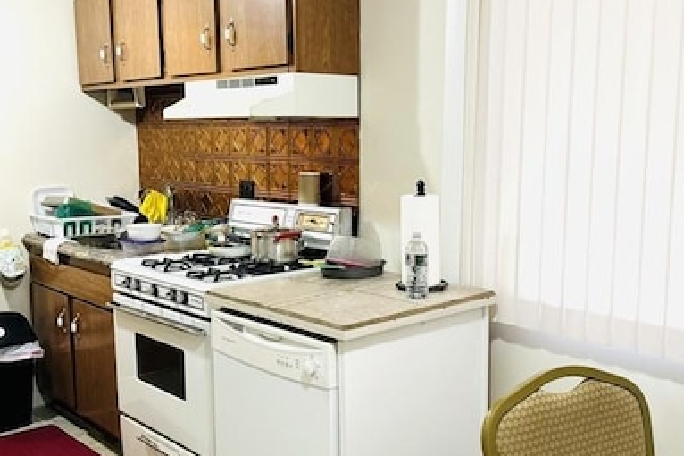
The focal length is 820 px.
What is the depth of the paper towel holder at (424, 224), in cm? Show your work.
Opposite edges: (434, 193), (432, 290)
True size ≈ 32.0 cm
Size in the image = √((434 - 432)² + (290 - 193)²) = 97 px
Distance = focal length · true size / size in the image = 820 · 32.0 / 97 = 270.5 cm
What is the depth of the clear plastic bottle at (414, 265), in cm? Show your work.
Opposite edges: (416, 231), (416, 298)
True size ≈ 21.3 cm
Size in the image = 298 - 231 = 67 px
Distance = focal length · true size / size in the image = 820 · 21.3 / 67 = 260.7 cm
